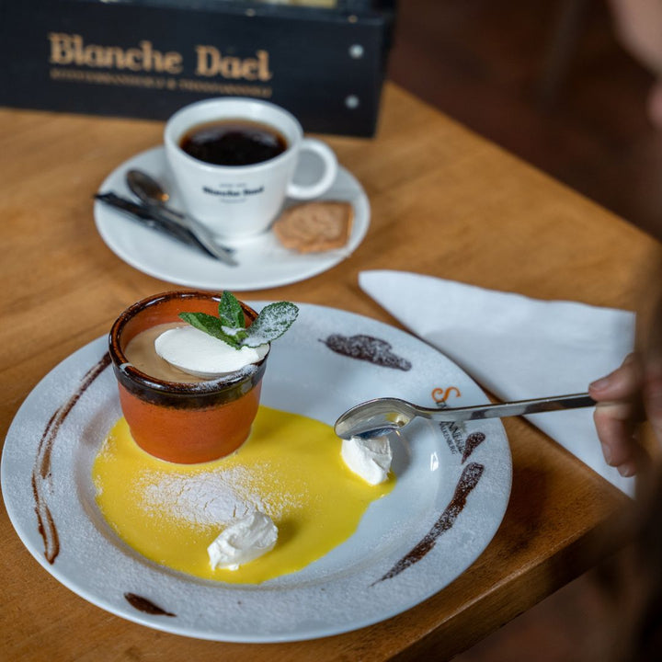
The distance between the camera and the folded napkin at (x=516, y=348) comes out to 73.2 cm.
The real-world length of the white saucer at (x=207, y=268) comes to approximately 14.7 cm.
Side to side, the width of the white coffee cup is about 8.1 cm.
In reality, the terracotta pot at (x=180, y=403) is 8.1 cm wide.
The dessert in terracotta pot at (x=192, y=371) measures 7.7 cm across.
The dessert in terracotta pot at (x=192, y=371) lies at roughly 63.1 cm from the camera.
The camera is separated from the white saucer at (x=207, y=268) by 76.5 cm.
